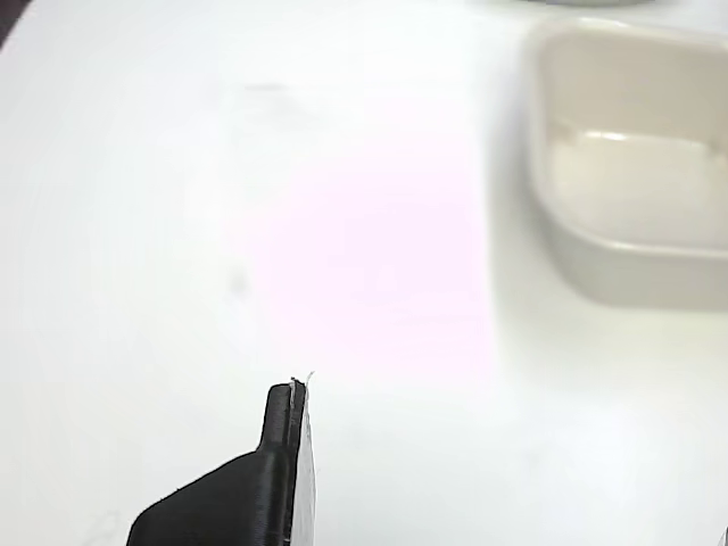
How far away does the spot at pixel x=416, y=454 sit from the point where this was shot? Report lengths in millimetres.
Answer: 441 mm.
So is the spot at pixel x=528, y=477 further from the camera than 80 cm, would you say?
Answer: No.
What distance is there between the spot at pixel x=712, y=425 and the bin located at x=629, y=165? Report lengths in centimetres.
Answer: 20.6 cm.
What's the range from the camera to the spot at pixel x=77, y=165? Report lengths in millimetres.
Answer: 557 mm.
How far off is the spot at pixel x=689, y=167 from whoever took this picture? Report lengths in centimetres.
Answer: 54.8 cm.
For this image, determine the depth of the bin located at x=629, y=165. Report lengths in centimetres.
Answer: 54.8 cm.
